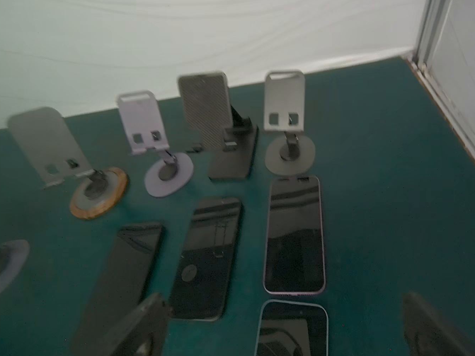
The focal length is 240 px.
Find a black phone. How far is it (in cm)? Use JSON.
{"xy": [292, 352], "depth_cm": 24.0}
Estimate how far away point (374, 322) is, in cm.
24.8
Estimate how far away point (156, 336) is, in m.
0.09
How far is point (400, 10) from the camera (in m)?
0.46
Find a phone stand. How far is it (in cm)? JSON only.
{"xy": [170, 174], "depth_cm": 41.2}
